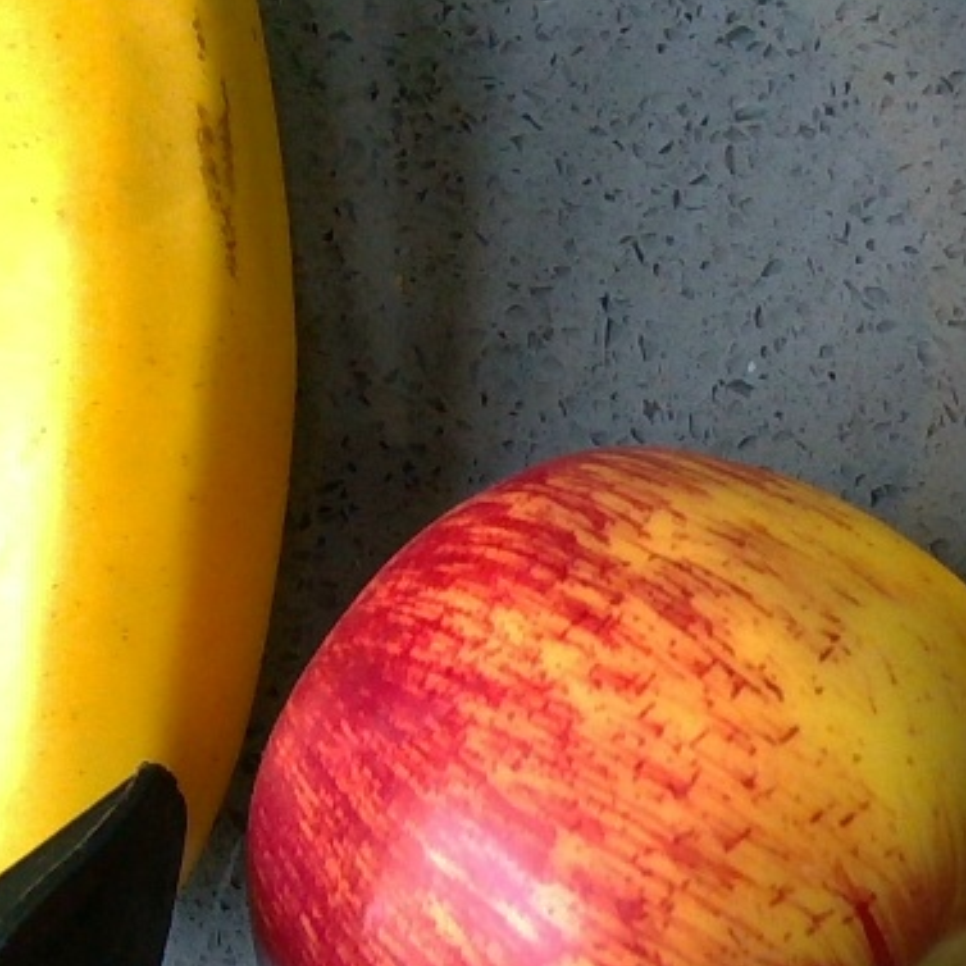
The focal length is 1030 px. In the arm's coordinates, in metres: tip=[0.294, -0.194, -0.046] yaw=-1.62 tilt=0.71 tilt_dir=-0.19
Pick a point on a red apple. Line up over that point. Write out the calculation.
Red apple: pixel (652, 808)
Spot straight below the gripper: (585, 802)
Offset right in the picture ≈ -0.003 m
Offset up in the picture ≈ 0.000 m
Picture right, in the arm's axes = (cos(yaw), sin(yaw)) = (cos(-1.62), sin(-1.62)) = (-0.049, -0.999)
Picture up, in the arm's axes = (-sin(yaw), cos(yaw)) = (0.999, -0.049)
Move = offset right × picture right + offset up × picture up = -0.003 × (-0.049, -0.999) + 0.000 × (0.999, -0.049) = (0.000, 0.003) m
New position = tip + move = (0.294, -0.194) + (0.000, 0.003) = (0.294, -0.191) m
Length of the move = √(0.000² + 0.003²) = 0.003 m
Lined up to begin with (within 0.02 m)? 0.003 < 0.02, so yes
